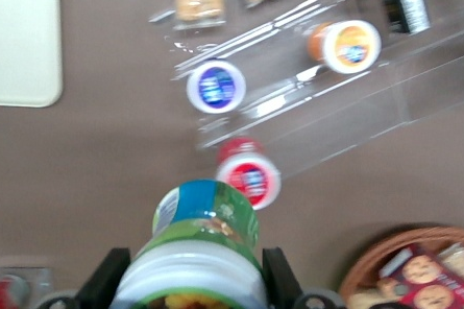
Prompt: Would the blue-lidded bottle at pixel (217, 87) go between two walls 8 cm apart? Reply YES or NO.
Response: YES

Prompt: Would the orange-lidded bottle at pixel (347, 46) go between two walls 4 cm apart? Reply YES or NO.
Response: NO

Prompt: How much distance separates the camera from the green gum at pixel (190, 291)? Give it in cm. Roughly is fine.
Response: 12 cm

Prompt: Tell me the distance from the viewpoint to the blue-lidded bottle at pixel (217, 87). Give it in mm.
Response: 422 mm

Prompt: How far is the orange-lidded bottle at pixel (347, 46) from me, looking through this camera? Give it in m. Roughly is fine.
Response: 0.42 m

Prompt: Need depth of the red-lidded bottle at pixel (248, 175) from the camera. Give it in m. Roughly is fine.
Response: 0.38 m

